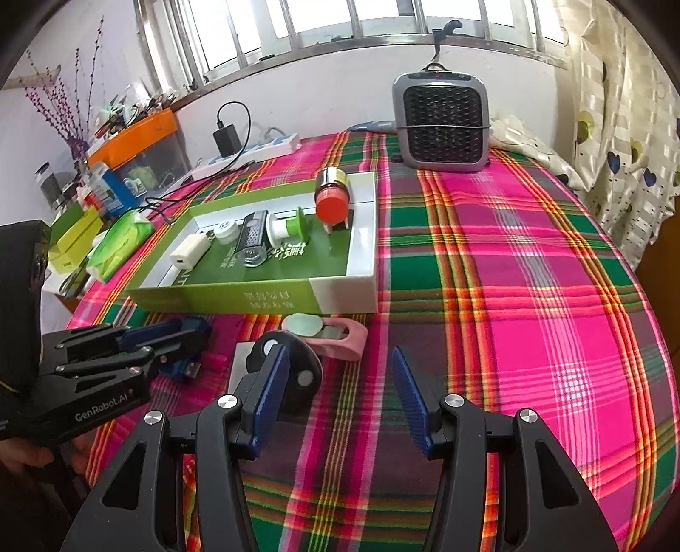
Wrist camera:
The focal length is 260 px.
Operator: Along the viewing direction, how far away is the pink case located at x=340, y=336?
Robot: approx. 14.4 centimetres
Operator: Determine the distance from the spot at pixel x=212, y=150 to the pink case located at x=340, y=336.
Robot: approx. 69.9 centimetres
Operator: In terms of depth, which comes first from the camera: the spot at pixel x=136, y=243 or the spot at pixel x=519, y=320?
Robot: the spot at pixel x=519, y=320
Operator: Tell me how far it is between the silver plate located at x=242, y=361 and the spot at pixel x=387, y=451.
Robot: approx. 10.1 centimetres
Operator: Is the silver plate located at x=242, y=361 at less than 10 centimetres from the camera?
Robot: no
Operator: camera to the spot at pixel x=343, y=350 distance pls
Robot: approx. 14.0 centimetres
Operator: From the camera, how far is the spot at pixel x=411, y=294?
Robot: approx. 17.5 centimetres
